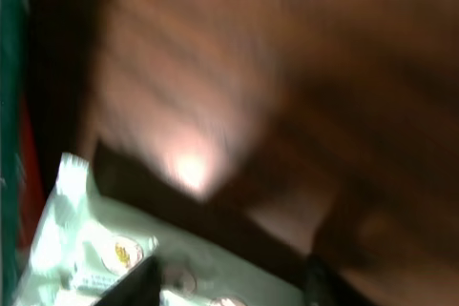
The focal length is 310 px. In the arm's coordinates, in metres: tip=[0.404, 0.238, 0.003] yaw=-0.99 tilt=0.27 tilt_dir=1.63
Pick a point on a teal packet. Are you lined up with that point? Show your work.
Teal packet: pixel (227, 303)
Where the gripper would land: (229, 274)
Gap right in the image ≈ 0.001 m
Gap up in the image ≈ -0.008 m
Image right, in the arm's axes = (cos(yaw), sin(yaw)) = (cos(-0.99), sin(-0.99)) = (0.549, -0.836)
Image up, in the arm's axes = (-sin(yaw), cos(yaw)) = (0.836, 0.549)
Move = gap right × image right + gap up × image up = 0.001 × (0.549, -0.836) + (-0.008) × (0.836, 0.549) = (-0.006, -0.005) m
Goal = tip + move = (0.404, 0.238) + (-0.006, -0.005) = (0.398, 0.233) m
Distance to move = √((-0.006)² + (-0.005)²) = 0.008 m
Lined up (within 0.02 m)? 0.008 < 0.02, so yes
